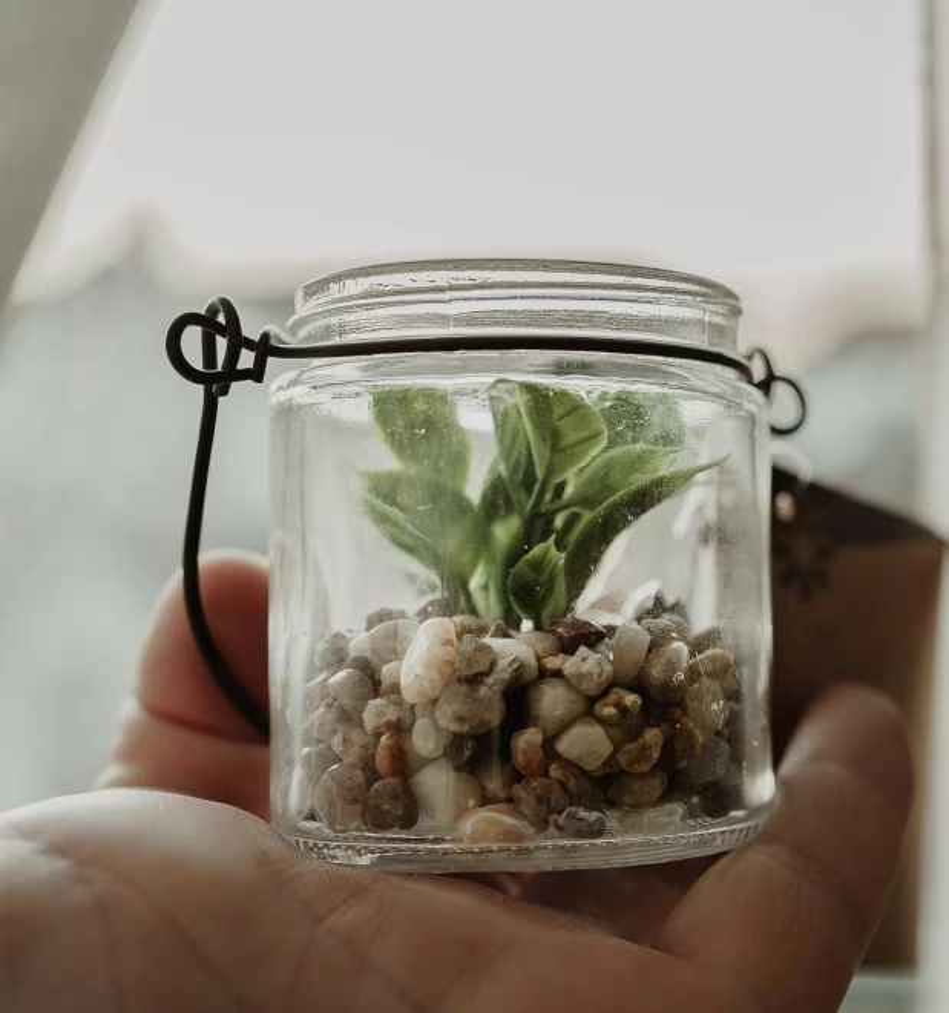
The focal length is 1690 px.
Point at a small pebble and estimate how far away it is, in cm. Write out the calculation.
Pixel: (430, 661)
Edges: (414, 702), (443, 619)
Size in pixels = √((443 - 414)² + (702 - 619)²) = 88 px
Physical size ≈ 1.1 cm
Depth = focal length · physical size / size in pixels = 1690 · 1.1 / 88 = 21.1 cm
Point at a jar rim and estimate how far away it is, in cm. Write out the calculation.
Pixel: (515, 302)
Edges: (295, 299), (739, 302)
Size in pixels = √((739 - 295)² + (302 - 299)²) = 444 px
Physical size ≈ 5.7 cm
Depth = focal length · physical size / size in pixels = 1690 · 5.7 / 444 = 21.7 cm
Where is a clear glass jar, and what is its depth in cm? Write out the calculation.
Pixel: (518, 573)
Edges: (518, 868), (523, 265)
Size in pixels = √((523 - 518)² + (868 - 265)²) = 603 px
Physical size ≈ 7.6 cm
Depth = focal length · physical size / size in pixels = 1690 · 7.6 / 603 = 21.3 cm
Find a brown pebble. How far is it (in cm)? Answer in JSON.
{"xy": [575, 633], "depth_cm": 20.6}
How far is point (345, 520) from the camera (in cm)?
22.2
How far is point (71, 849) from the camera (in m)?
0.194
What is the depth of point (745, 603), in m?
0.231
